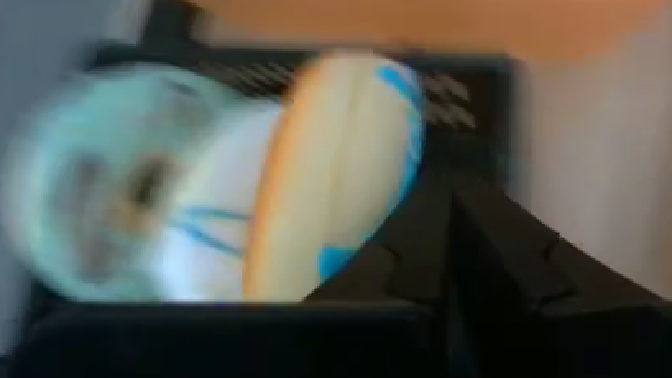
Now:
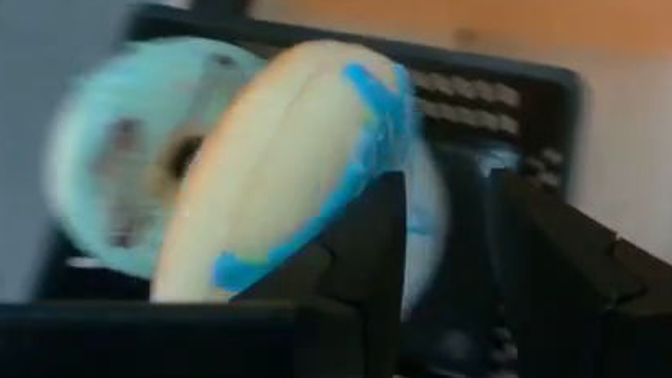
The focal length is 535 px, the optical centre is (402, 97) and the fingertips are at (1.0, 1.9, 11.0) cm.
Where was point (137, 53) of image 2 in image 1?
[89, 89]
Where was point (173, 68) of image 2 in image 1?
[127, 99]
